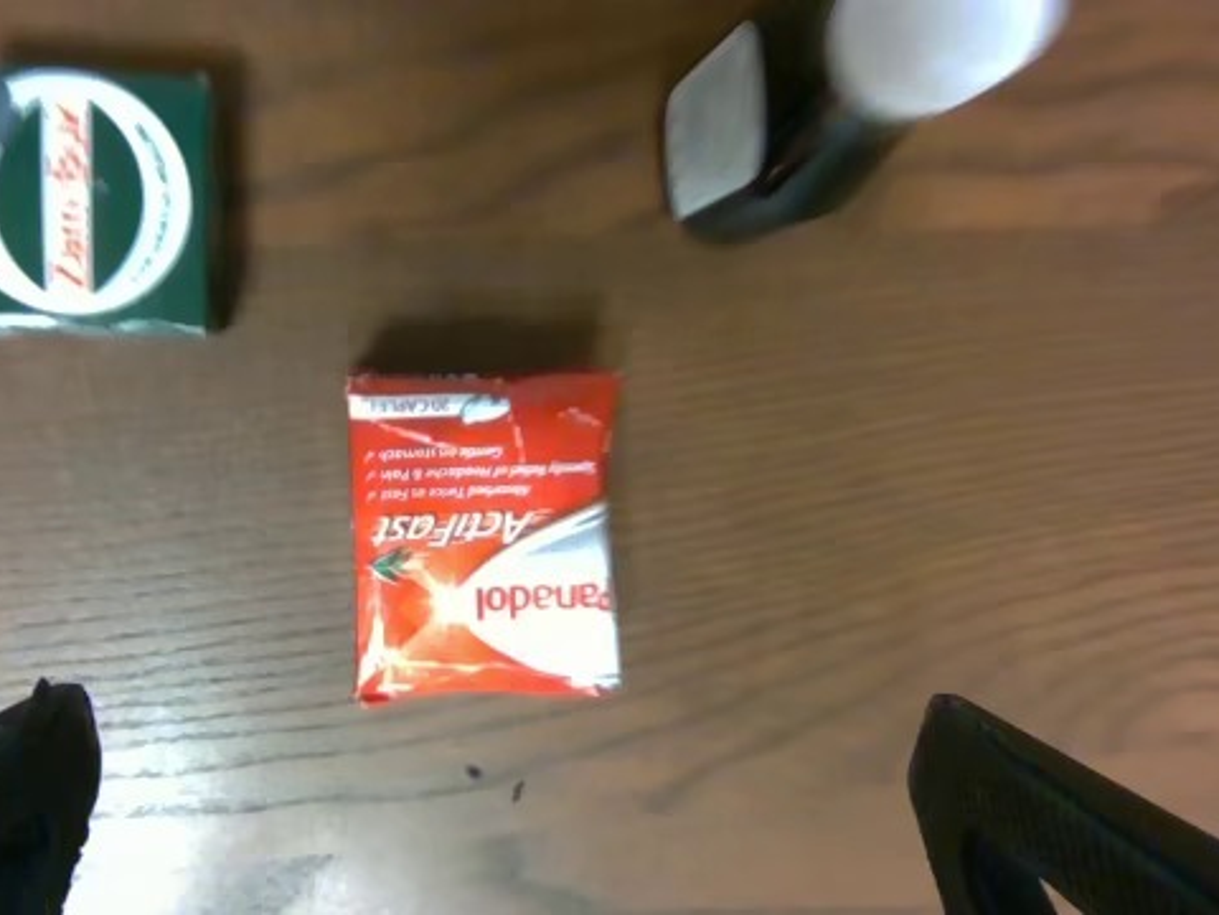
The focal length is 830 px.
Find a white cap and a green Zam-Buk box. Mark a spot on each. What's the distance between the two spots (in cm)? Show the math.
White cap: pixel (920, 52), depth ≈ 13.9 cm
Green Zam-Buk box: pixel (72, 143), depth ≈ 19.3 cm
Difference in the image plane ≈ 17.2 cm
Depth difference = 19.3 − 13.9 = 5.4 cm
Straight-line distance = √(difference in the image plane² + depth difference²) = √(17.2² + 5.4²) = 18.0 cm
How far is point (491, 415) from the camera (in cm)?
20.6
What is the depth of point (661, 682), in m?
0.26
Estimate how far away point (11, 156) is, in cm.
19.1
